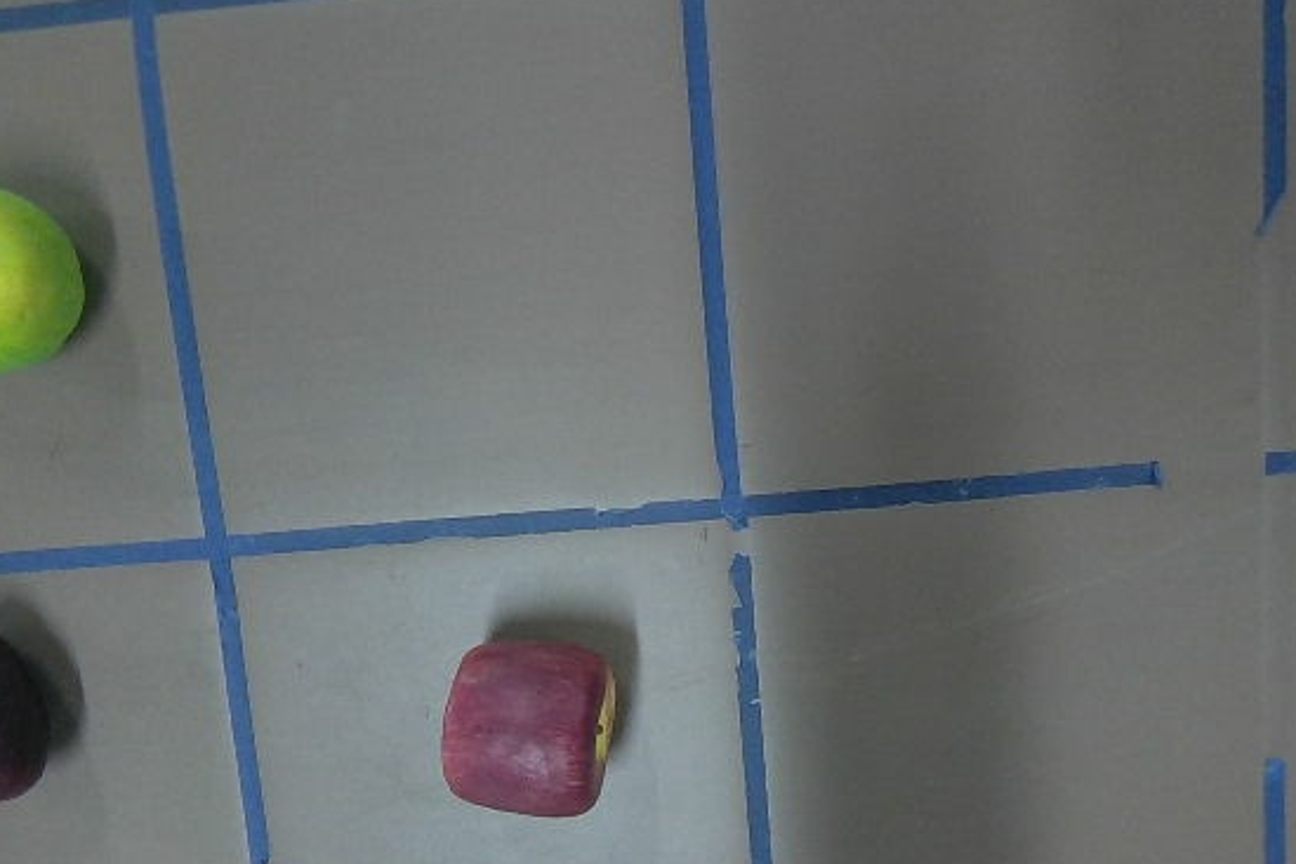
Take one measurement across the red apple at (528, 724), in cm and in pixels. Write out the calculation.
True size ≈ 7.2 cm
Opposite edges: (516, 814), (540, 641)
Apparent size = √((540 − 516)² + (814 − 641)²) = 175 px
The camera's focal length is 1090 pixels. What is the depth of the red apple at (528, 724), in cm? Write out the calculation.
Depth = focal length × true size ÷ apparent size = 1090 × 7.2 ÷ 175 = 44.8 cm
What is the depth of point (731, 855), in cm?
51.9
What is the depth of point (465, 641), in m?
0.510
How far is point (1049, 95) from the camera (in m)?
0.466
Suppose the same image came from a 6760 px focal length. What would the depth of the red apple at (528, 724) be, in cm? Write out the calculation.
Depth = focal length × true size ÷ apparent size = 6760 × 7.2 ÷ 175 = 278.1 cm
